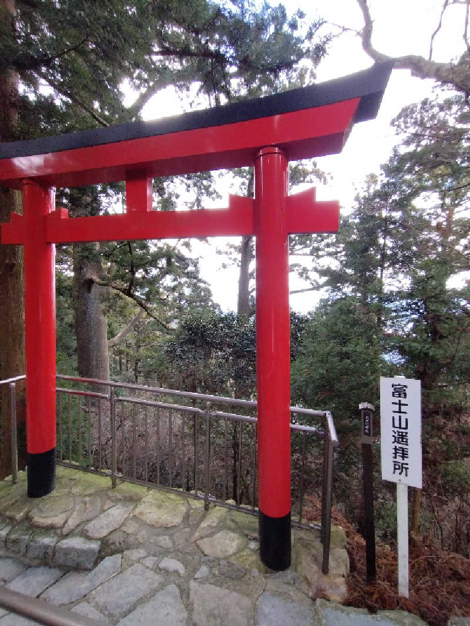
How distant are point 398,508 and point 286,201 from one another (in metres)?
2.49

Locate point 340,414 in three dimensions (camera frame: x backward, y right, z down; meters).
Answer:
(-4.84, 1.68, 1.62)

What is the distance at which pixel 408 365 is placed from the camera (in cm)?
453

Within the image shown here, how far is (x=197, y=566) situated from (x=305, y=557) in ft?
2.87

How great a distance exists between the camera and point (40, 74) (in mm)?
4031

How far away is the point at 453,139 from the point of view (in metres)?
5.41

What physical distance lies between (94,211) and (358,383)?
5673 millimetres

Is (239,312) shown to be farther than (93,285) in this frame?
Yes

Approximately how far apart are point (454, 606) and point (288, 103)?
12.9ft

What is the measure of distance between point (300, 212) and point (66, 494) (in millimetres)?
3632

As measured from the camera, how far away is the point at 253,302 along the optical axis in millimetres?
15859

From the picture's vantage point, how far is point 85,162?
2789 mm

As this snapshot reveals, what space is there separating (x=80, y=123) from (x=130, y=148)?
2.92m

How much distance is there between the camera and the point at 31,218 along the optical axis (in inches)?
119

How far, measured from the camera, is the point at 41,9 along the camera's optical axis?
3467mm

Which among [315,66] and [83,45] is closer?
[83,45]

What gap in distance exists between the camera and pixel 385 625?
76.1 inches

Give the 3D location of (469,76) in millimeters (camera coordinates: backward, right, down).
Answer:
(-4980, 3860, -3898)

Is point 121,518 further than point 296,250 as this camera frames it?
No

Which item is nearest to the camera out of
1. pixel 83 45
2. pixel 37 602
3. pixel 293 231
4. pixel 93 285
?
pixel 37 602

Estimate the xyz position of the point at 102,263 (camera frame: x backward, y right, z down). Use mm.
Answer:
(-8992, -3933, -1457)

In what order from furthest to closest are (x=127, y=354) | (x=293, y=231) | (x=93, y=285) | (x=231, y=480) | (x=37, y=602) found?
(x=127, y=354) > (x=93, y=285) > (x=231, y=480) > (x=293, y=231) > (x=37, y=602)

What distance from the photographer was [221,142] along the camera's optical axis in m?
2.42
